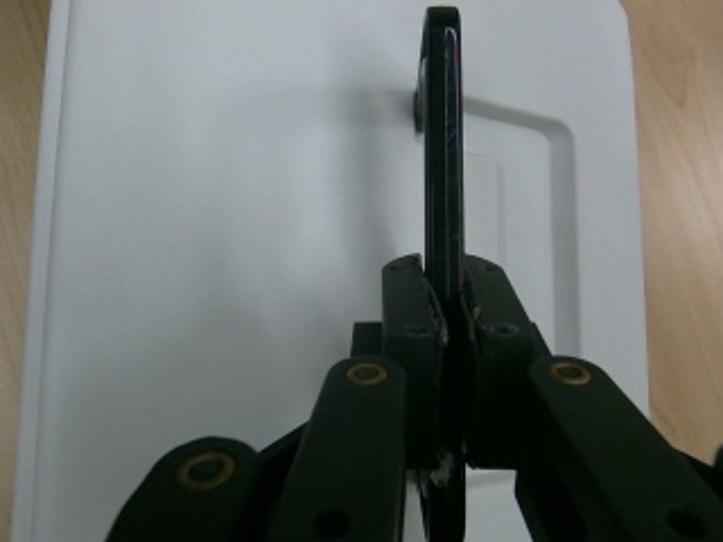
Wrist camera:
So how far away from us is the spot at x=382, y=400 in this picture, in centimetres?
The depth is 6.7 cm.

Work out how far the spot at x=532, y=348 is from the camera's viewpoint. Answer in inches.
About 3.0 in from the camera.

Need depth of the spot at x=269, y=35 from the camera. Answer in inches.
About 6.0 in.

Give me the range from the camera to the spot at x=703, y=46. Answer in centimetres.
The camera is 21.4 cm from the spot at x=703, y=46.

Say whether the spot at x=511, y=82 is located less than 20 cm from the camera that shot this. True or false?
True.

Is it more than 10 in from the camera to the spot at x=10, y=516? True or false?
False.

